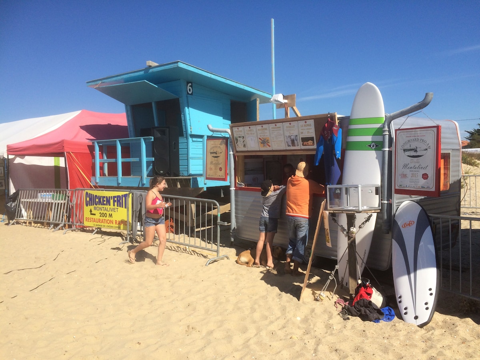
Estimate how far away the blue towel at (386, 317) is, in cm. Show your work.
Opposite edges: (373, 321), (394, 311)
True span ≈ 27.7 cm
Apparent span = √((394 − 373)² + (321 − 311)²) = 23 px
Focal length ≈ 320 px
Distance = focal length × true span / apparent span = 320 × 27.7 / 23 = 385.4 cm
